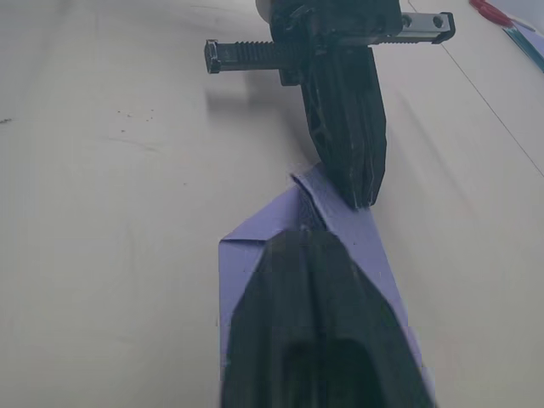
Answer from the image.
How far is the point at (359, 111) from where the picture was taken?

15.1 centimetres

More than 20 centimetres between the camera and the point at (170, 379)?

no

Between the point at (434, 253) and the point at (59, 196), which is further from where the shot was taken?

the point at (434, 253)

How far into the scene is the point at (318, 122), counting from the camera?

16.2 centimetres

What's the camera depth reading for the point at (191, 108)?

17.0 centimetres

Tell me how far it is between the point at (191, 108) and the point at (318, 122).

6.5 centimetres

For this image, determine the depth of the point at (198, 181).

14.5 centimetres

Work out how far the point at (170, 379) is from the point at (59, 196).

7.5 centimetres

